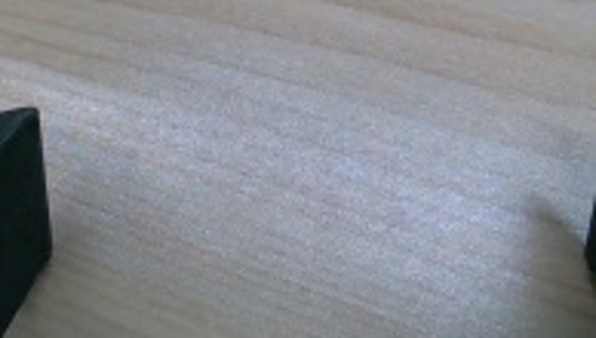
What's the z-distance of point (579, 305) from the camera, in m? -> About 0.137 m.
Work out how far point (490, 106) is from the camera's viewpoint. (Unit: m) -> 0.154 m from the camera.
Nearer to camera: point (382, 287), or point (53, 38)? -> Point (382, 287) is in front.
